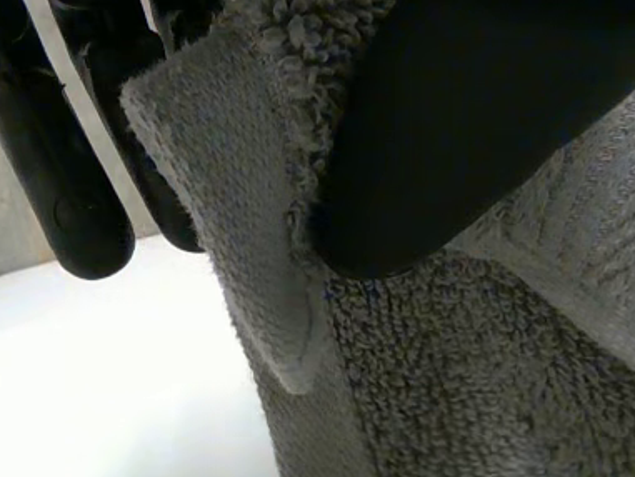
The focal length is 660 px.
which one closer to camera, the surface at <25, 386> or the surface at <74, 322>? surface at <25, 386>
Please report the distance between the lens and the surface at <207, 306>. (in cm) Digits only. 41.8
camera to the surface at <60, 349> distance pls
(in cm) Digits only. 40.7
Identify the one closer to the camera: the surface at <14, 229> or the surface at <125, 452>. surface at <125, 452>
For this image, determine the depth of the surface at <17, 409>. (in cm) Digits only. 34.3
